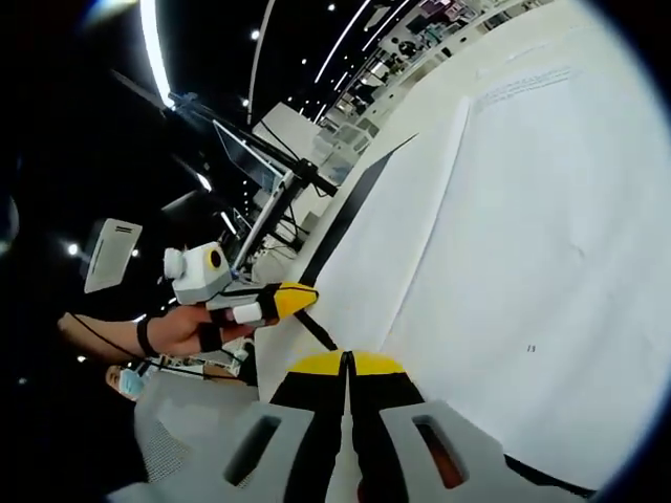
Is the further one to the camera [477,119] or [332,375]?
[477,119]

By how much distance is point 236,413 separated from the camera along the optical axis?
215mm

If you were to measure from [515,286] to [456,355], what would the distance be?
3.5 centimetres

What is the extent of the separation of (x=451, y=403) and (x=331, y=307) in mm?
153

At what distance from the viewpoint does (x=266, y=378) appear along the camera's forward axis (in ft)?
0.844

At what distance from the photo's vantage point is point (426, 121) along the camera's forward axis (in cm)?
30.4

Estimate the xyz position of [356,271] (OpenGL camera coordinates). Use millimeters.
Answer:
(12, -14, -202)

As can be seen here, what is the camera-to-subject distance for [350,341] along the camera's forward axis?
0.144 m

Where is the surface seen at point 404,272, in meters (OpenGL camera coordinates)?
(0.038, -0.010, -0.136)

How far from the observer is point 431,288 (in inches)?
4.22

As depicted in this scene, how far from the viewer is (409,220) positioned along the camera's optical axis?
6.72 inches

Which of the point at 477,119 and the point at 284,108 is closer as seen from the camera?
the point at 477,119

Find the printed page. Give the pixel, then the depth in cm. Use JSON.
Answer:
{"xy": [524, 209], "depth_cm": 7.6}

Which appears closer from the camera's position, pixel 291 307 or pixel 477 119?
pixel 477 119

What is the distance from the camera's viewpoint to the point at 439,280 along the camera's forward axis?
0.105 m

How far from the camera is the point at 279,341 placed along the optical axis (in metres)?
0.297

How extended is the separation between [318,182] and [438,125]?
0.458m

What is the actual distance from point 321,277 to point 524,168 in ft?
0.825
